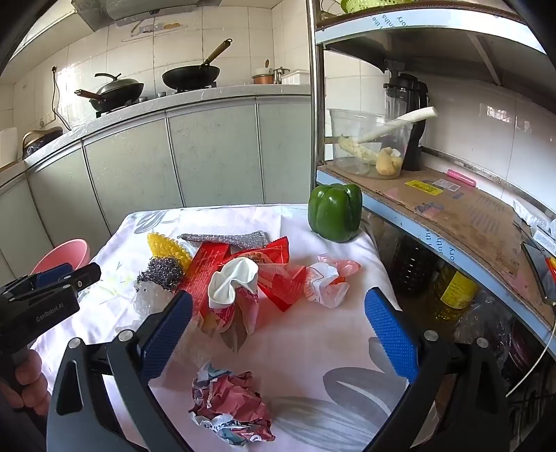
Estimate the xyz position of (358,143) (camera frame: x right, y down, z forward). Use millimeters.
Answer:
(207, -225, 502)

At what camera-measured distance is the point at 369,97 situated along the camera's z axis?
71.3cm

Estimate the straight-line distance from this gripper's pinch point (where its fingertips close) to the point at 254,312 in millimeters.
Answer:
82

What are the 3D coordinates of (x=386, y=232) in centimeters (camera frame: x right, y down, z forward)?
(36.1, 0.9, 65.6)

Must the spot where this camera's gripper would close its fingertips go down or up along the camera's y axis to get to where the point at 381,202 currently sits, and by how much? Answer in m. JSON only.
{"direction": "up", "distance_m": 0.092}

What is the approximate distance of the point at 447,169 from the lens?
1.718ft

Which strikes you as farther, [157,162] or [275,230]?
[157,162]

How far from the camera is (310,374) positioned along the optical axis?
6.38 inches

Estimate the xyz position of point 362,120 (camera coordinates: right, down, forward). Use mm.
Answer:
(202, -262, 438)

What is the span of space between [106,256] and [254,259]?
30.8cm

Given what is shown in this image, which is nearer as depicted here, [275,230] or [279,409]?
[279,409]

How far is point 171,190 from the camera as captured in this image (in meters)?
0.841

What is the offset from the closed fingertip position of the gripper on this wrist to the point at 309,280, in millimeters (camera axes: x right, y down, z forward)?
(31, 17, 92)

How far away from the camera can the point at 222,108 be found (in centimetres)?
77.4

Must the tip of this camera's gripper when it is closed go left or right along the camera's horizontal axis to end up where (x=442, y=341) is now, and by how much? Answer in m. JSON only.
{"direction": "right", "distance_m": 0.063}

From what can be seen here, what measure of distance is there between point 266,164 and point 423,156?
2.297 feet

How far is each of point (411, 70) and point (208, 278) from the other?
0.847 metres

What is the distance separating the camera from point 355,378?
0.152 meters

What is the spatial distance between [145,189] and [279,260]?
0.805 metres

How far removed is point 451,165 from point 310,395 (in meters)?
0.736

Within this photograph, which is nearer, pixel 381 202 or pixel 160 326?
pixel 160 326

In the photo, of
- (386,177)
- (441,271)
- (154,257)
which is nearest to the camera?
(154,257)

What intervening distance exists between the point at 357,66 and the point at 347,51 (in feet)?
1.263

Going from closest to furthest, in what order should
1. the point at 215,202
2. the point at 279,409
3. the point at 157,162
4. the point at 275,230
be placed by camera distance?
the point at 279,409, the point at 275,230, the point at 157,162, the point at 215,202

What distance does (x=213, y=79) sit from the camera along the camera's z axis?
2.877 feet

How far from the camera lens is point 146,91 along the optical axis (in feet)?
3.094

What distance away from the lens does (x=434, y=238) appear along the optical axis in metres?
0.301
